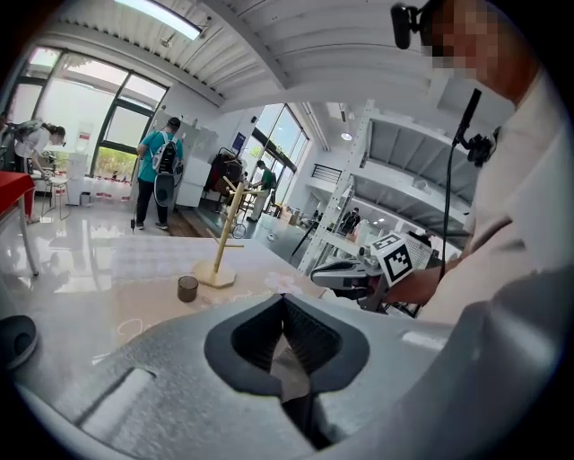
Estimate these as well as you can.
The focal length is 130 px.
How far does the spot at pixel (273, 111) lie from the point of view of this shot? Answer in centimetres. It's about 372.7 cm away.
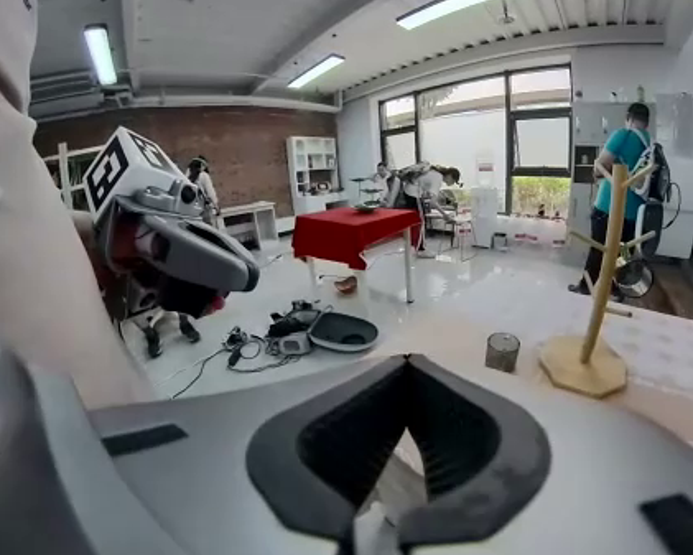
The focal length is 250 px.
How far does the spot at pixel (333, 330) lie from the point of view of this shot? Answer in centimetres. It's about 173.3 cm away.
